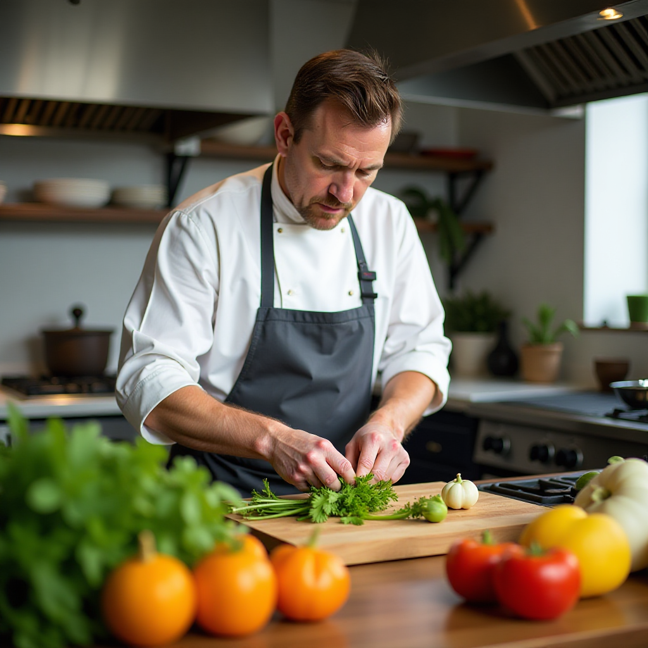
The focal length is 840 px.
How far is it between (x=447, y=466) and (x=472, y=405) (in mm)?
275

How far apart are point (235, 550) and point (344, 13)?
3.50m

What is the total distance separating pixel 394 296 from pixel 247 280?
45cm

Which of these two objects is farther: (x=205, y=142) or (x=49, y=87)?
(x=205, y=142)

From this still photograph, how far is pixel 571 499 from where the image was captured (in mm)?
1564

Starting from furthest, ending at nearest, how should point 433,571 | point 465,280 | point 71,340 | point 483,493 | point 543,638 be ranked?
point 465,280, point 71,340, point 483,493, point 433,571, point 543,638

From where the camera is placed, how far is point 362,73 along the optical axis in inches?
68.4

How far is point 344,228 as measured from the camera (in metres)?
2.10

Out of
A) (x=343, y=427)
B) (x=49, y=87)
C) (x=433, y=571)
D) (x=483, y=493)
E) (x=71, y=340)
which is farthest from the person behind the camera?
(x=71, y=340)

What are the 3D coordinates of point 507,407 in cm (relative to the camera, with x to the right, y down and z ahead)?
(62, 28, 288)

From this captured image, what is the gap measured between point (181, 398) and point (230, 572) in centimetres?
85

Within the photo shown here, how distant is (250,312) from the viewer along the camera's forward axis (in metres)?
1.94

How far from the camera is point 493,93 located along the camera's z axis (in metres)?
2.84

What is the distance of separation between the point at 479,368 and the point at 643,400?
4.21 feet

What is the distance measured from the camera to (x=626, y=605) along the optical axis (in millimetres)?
1061

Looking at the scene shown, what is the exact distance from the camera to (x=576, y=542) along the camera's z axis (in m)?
1.04

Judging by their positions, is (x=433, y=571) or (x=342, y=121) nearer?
(x=433, y=571)

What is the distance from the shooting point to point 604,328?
333 cm

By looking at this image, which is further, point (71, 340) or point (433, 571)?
point (71, 340)

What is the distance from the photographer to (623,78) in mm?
2588

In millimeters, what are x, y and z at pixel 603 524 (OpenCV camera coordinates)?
(350, 251, 1057)

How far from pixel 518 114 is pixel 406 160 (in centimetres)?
55

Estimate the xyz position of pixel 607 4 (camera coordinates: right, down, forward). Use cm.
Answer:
(62, -70, 185)
